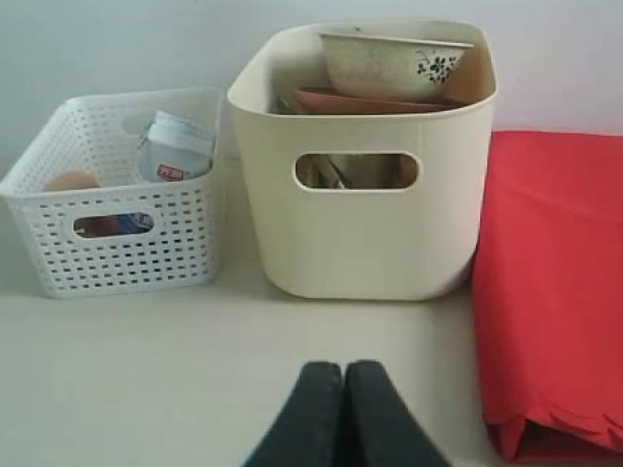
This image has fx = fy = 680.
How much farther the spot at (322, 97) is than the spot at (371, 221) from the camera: 73 mm.
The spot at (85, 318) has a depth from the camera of 499 mm.
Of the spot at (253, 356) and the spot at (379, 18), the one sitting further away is the spot at (379, 18).
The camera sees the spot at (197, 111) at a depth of 664 mm.
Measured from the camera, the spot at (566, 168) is 598 mm away.
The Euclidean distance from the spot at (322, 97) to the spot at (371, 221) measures 123 mm.
